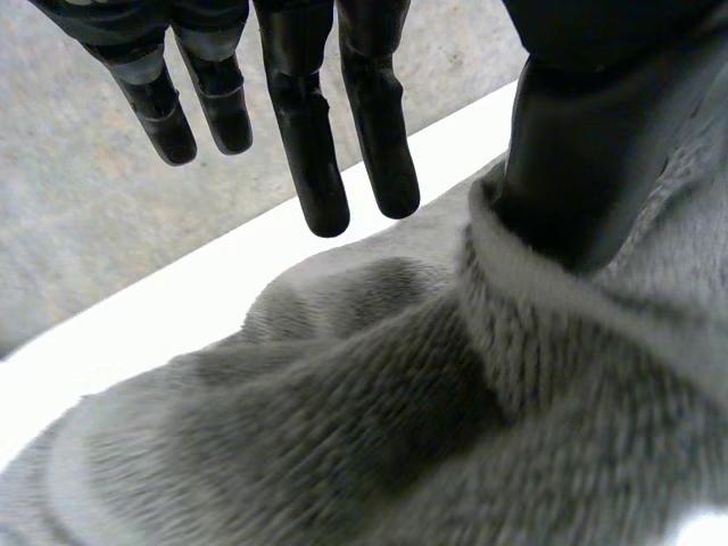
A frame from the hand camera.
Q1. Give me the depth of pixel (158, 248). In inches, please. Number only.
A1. 24.7

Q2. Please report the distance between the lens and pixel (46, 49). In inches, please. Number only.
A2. 20.6

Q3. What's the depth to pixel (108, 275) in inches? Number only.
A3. 24.2

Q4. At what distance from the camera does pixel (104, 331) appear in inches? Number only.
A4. 19.9

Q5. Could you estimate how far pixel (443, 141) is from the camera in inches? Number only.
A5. 24.1

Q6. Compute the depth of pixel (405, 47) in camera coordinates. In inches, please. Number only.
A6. 26.4

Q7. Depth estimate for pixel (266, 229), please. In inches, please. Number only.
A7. 23.3

